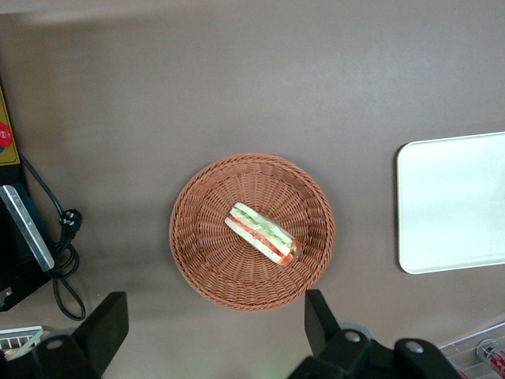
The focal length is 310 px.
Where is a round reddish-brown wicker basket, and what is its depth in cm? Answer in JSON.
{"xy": [225, 268], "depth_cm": 59.7}
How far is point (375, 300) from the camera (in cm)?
63.2
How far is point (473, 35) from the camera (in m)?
0.539
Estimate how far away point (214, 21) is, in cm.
52.6
